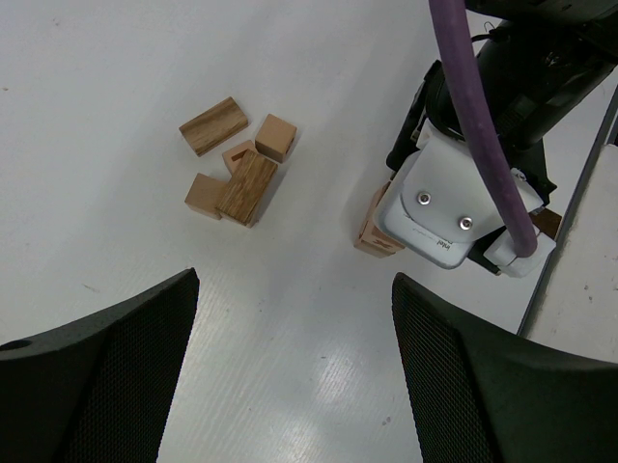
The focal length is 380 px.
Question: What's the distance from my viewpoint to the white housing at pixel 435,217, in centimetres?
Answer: 15.2 centimetres or so.

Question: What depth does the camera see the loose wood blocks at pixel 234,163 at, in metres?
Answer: Roughly 0.340 metres.

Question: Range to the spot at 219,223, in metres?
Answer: The spot at 219,223 sits about 0.360 metres away.

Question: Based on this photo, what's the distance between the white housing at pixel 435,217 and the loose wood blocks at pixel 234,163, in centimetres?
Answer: roughly 22.8 centimetres

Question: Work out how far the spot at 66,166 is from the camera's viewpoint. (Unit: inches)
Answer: It's 13.9 inches away.

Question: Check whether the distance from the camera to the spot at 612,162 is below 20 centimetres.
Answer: No

